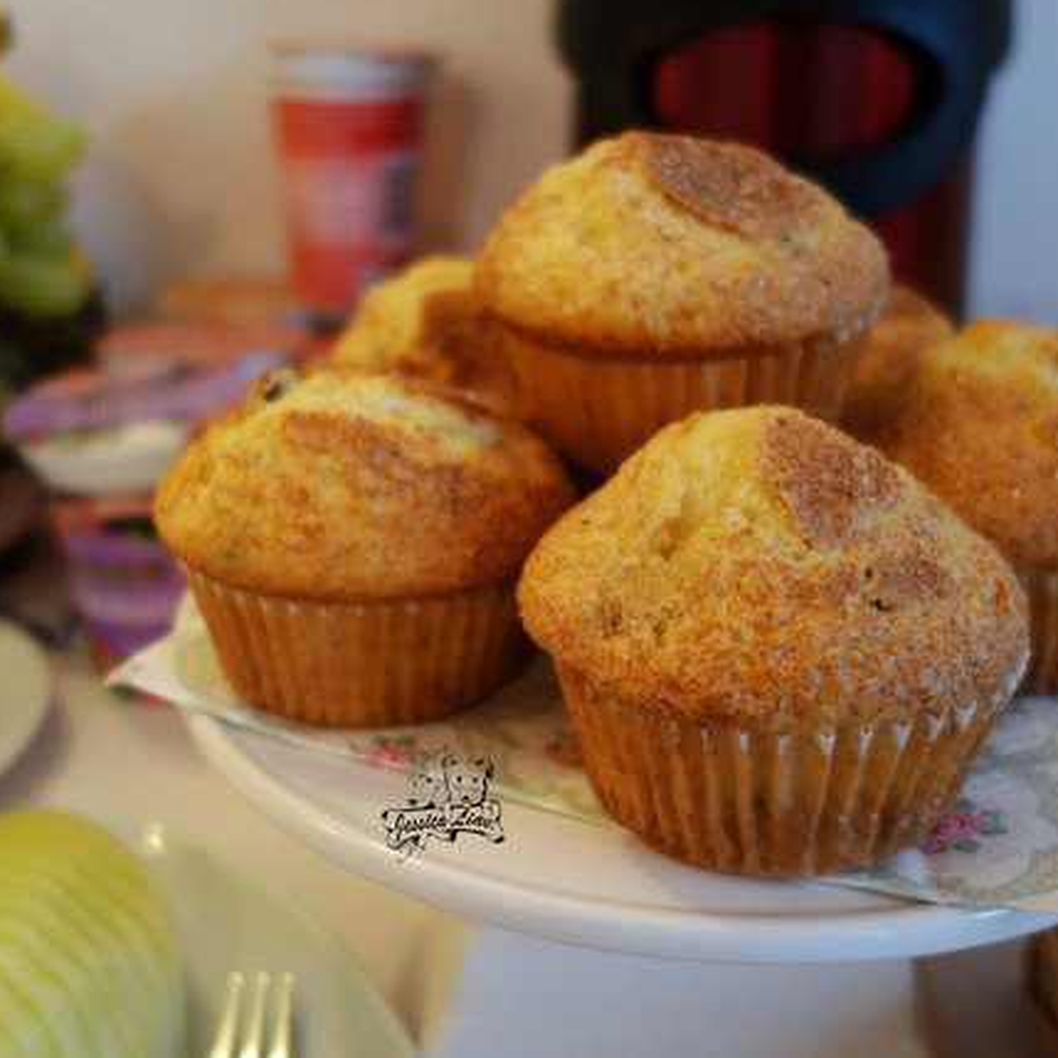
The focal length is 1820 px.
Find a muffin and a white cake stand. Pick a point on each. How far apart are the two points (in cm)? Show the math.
Muffin: at (773, 644), depth ~ 31.4 cm
White cake stand: at (723, 906), depth ~ 31.7 cm
Difference in the image plane ~ 4.6 cm
Depth difference = 31.7 - 31.4 = 0.3 cm
Distance = sqrt(difference in the image plane**2 + depth difference**2) = sqrt(4.6**2 + 0.3**2) = 4.6 cm
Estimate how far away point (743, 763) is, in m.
0.321
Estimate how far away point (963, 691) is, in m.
0.317
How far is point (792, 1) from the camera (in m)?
0.452
